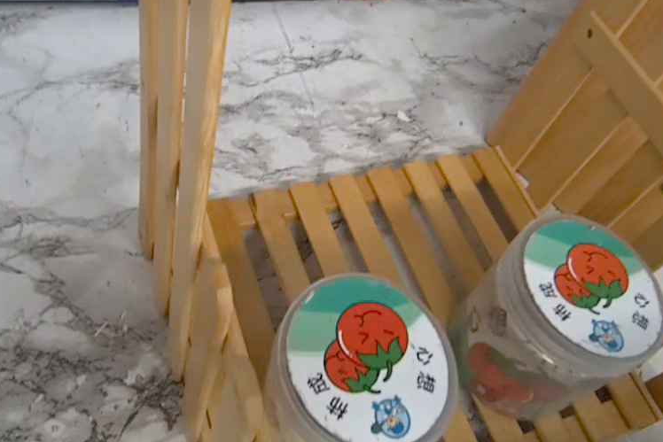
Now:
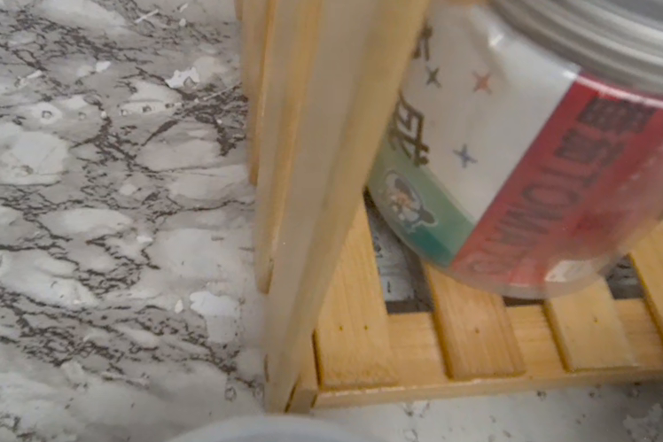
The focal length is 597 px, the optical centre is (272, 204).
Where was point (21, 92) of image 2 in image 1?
[34, 415]
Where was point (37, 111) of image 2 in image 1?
[48, 427]
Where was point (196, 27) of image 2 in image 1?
[134, 331]
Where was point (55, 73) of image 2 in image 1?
[52, 394]
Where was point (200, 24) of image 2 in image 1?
[137, 327]
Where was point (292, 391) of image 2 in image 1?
out of view
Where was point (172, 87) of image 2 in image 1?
[129, 385]
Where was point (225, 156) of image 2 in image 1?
[171, 430]
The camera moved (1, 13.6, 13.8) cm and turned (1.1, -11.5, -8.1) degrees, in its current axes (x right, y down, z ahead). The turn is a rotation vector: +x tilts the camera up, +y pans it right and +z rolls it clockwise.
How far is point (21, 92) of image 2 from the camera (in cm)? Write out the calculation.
Match in image 1: (34, 415)
Lens distortion: small, but non-square pixels can throw off triangulation
Depth ≈ 20.7 cm
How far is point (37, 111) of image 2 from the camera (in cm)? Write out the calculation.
Match in image 1: (48, 427)
Lens distortion: small, but non-square pixels can throw off triangulation
Depth ≈ 20.3 cm
